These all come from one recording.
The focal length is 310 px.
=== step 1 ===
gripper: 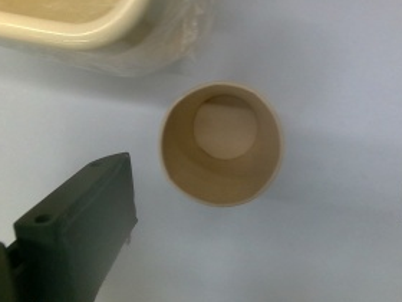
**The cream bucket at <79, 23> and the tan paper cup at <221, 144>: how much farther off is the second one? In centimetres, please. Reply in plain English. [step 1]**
14.4 centimetres.

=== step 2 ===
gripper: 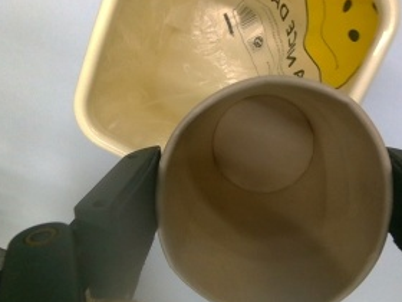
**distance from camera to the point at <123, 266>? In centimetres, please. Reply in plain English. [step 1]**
The depth is 29.4 centimetres.

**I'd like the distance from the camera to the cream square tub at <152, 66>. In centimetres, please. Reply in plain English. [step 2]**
30.4 centimetres or so.

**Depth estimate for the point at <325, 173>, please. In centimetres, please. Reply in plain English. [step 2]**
Estimated at 12.8 centimetres.

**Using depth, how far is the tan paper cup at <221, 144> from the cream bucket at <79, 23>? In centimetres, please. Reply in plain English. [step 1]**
Around 16.0 centimetres.

